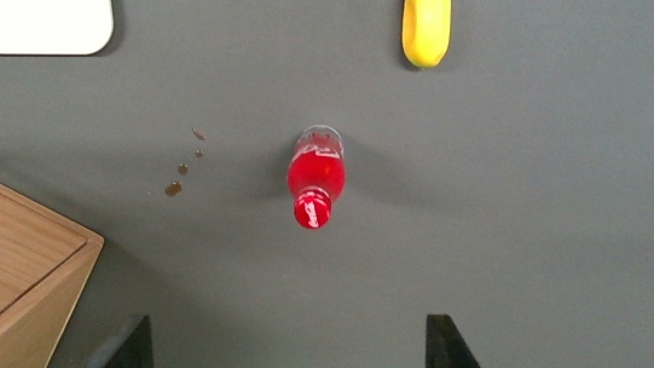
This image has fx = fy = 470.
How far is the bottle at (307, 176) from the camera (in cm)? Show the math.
Actual span ~ 5.2 cm
Edges: (287, 176), (345, 176)
Apparent span = 345 - 287 = 58 px
Distance from the camera = focal length * actual span / apparent span = 470 * 5.2 / 58 = 42.1 cm
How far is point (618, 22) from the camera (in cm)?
47.3
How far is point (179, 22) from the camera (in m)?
0.49
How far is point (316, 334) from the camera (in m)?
0.59
